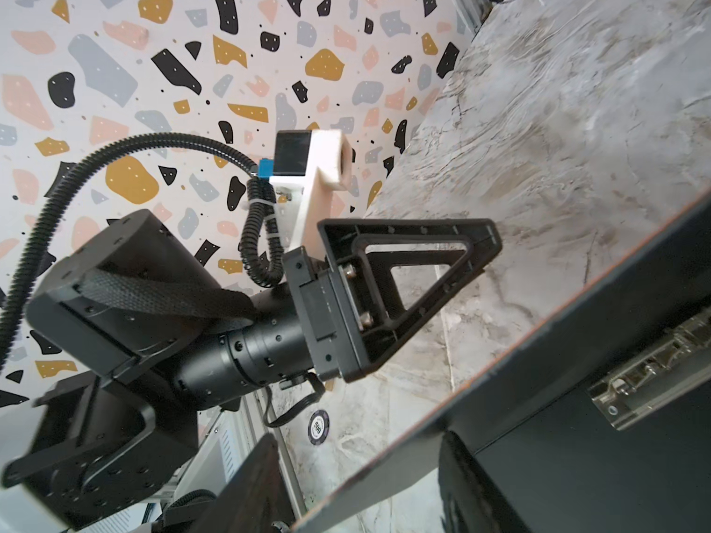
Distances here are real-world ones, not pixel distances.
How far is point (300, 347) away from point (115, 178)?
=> 16.3 in
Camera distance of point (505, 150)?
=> 15.0 in
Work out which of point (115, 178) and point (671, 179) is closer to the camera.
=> point (671, 179)
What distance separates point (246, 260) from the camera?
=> 7.2 in
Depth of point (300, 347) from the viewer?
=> 7.1 in
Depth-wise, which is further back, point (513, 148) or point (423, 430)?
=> point (513, 148)
